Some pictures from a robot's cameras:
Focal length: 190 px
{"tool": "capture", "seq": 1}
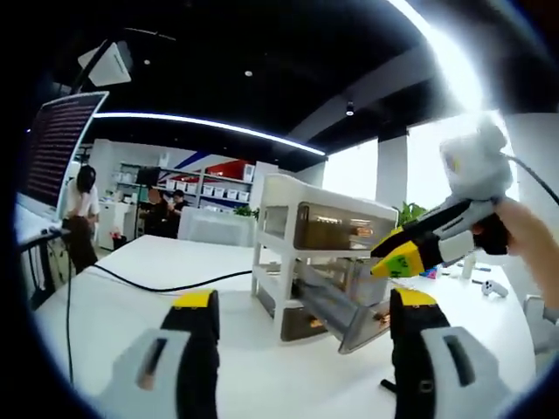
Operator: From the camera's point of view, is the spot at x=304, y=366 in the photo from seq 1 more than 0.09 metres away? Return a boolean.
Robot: true
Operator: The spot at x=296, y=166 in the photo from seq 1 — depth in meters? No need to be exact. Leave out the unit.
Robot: 5.6
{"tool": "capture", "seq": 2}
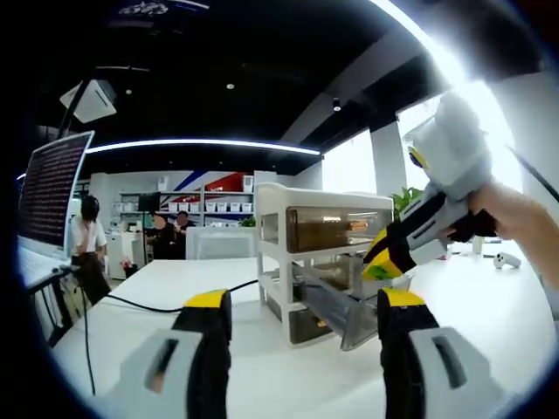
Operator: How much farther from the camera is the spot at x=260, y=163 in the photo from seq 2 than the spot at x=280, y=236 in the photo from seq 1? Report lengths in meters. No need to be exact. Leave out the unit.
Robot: 5.1
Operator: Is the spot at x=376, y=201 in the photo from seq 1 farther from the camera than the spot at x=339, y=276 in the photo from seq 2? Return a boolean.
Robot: true
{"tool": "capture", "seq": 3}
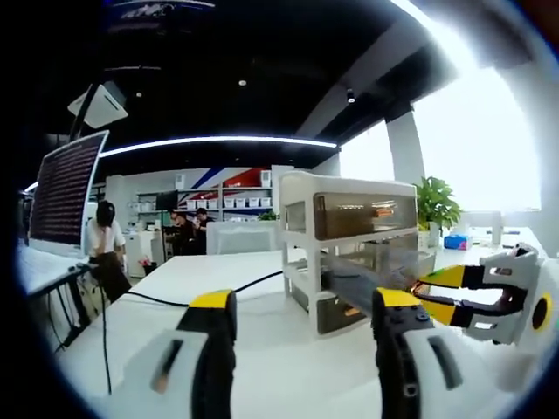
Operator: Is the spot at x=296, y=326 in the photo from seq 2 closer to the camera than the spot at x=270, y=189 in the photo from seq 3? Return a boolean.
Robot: true
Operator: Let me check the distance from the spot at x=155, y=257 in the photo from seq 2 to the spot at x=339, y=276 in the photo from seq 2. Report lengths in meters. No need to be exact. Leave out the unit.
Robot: 4.1
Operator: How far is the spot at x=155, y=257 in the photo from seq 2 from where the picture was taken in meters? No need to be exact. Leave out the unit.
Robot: 2.9
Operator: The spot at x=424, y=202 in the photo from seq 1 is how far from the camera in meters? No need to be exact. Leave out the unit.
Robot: 2.1
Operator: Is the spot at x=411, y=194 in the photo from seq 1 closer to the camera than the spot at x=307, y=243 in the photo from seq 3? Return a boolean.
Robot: false
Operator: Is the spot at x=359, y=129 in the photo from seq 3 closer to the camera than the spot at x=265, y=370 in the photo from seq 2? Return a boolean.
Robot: false
